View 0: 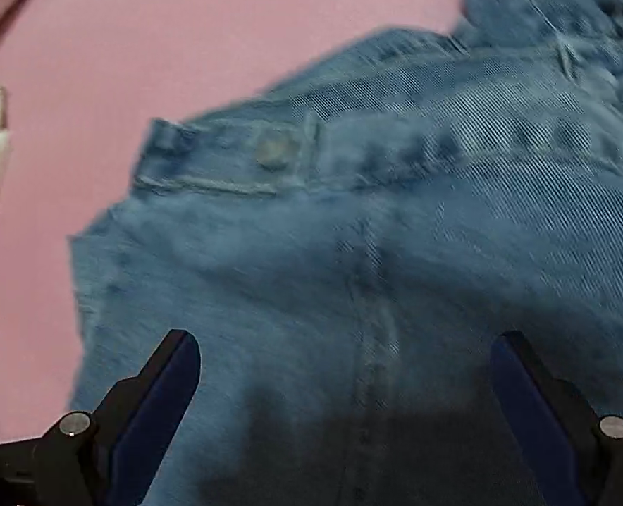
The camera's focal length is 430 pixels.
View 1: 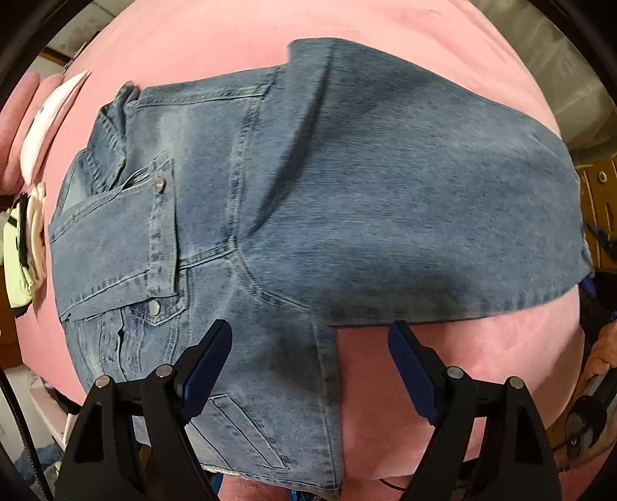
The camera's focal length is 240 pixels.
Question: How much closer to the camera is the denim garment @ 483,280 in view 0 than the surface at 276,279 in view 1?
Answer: 4 centimeters

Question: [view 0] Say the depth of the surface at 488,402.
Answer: about 13 centimeters

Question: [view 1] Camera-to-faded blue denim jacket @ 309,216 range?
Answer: about 17 centimeters

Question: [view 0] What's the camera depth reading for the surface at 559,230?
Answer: about 13 centimeters

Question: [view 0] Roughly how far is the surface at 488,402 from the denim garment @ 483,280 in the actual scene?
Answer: about 4 centimeters

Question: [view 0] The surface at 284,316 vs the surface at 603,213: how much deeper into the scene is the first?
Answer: about 5 centimeters

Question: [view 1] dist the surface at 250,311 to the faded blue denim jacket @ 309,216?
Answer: about 9 centimeters

